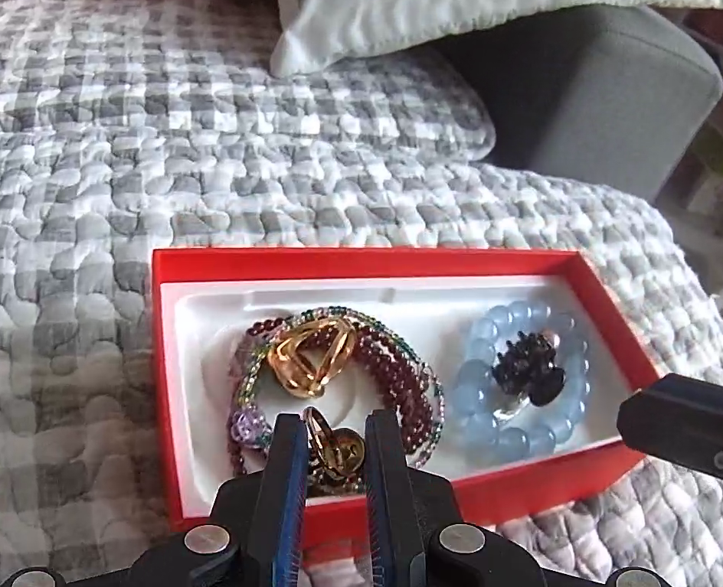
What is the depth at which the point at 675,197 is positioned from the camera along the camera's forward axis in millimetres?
1295

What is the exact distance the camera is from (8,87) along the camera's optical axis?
0.326 meters

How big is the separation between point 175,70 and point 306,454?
370mm

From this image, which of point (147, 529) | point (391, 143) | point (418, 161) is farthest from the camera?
point (391, 143)

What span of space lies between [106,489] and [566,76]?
41.3cm

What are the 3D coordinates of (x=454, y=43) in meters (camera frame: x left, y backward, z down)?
(-0.097, -0.530, -0.254)

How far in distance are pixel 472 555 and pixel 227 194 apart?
9.65 inches

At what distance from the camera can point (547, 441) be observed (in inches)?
7.10

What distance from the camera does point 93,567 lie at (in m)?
0.149

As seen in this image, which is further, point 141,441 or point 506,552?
point 141,441

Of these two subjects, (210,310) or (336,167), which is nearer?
(210,310)

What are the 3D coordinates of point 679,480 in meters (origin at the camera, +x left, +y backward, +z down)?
(-0.160, -0.239, 0.094)

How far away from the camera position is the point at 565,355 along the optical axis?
21.4 cm

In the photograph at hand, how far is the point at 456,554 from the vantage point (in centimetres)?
7.5

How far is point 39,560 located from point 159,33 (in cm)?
43.3

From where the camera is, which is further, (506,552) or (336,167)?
(336,167)

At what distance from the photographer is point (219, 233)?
0.266m

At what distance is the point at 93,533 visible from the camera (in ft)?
0.515

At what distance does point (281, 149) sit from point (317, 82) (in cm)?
12.6

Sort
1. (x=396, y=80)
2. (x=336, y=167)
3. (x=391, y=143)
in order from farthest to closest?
(x=396, y=80) > (x=391, y=143) > (x=336, y=167)

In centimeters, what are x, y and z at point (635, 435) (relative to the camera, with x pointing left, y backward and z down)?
(-8.4, -15.4, 4.4)

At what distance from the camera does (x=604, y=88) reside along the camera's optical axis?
40.2 cm

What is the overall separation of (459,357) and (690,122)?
15.90 inches
